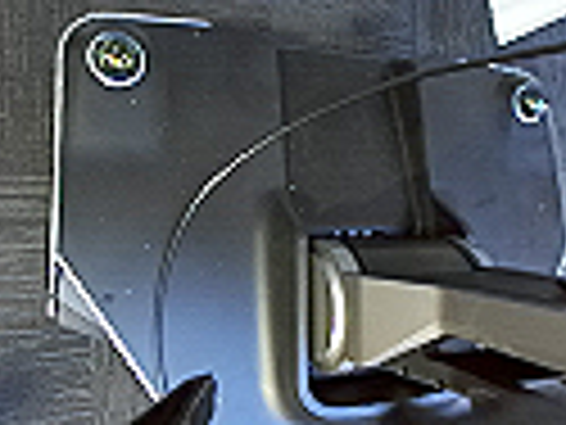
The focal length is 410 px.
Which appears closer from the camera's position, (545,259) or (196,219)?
(196,219)

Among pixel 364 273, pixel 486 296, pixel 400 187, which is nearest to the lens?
pixel 486 296

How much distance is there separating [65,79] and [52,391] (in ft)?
1.655

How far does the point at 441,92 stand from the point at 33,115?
596 mm

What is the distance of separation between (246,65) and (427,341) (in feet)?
1.094

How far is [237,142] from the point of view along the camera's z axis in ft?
1.413

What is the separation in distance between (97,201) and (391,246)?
0.283m

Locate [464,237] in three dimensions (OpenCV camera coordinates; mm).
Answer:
(203, 28, 465)

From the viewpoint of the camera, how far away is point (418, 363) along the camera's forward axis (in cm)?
29.4

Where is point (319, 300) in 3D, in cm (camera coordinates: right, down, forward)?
(3.3, 8.2, 37.5)

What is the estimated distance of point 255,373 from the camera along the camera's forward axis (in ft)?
1.301

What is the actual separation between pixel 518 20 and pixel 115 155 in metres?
0.848

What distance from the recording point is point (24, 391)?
603mm

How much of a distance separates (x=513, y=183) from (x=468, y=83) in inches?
5.87

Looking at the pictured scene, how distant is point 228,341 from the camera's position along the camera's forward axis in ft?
1.288

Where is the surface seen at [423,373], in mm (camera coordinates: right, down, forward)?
(100, 115, 292)

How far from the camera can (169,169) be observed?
0.399 meters

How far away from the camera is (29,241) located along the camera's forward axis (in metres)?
0.606

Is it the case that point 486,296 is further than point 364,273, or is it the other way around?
point 364,273

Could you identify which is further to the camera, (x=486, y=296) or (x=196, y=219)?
(x=196, y=219)

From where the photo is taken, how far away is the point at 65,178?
363mm

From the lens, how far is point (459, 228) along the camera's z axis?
474 mm

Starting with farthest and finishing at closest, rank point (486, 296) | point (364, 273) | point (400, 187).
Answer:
point (400, 187)
point (364, 273)
point (486, 296)
